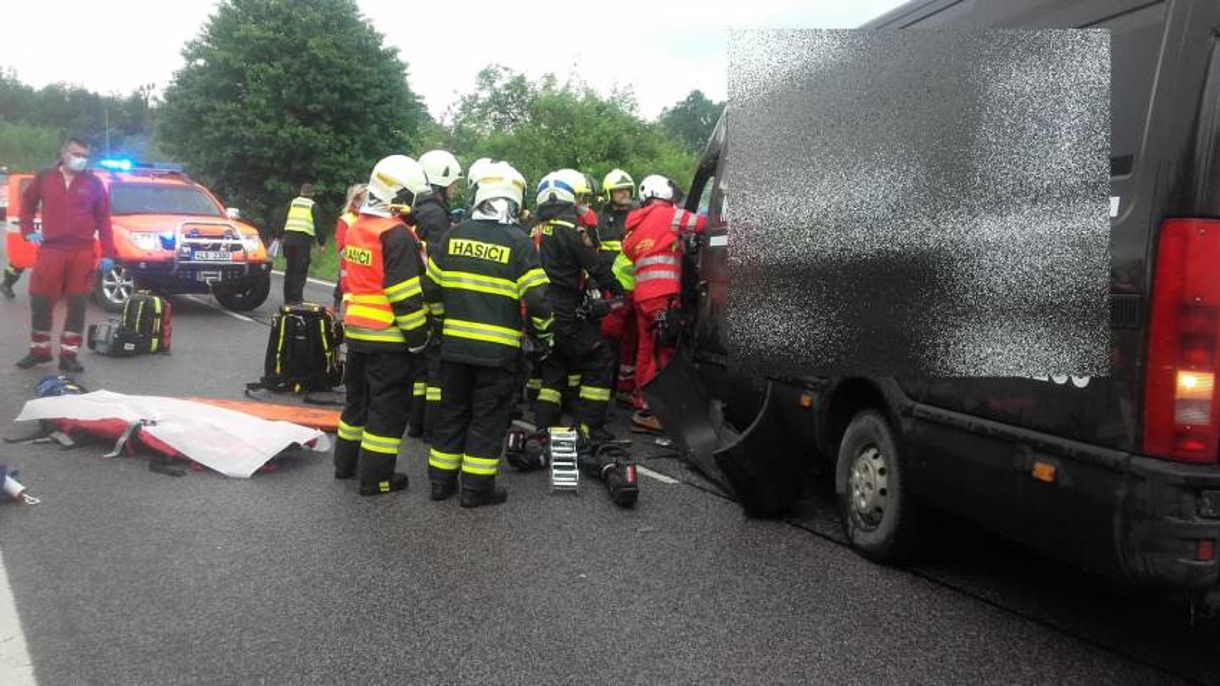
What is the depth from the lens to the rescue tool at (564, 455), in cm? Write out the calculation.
Edge pixels: (562, 426), (565, 491)
Real size across the line of sight ≈ 36.7 cm
Apparent size = √((565 - 562)² + (491 - 426)²) = 65 px
Focal length ≈ 1050 px
Distance = focal length × real size / apparent size = 1050 × 36.7 / 65 = 592.8 cm
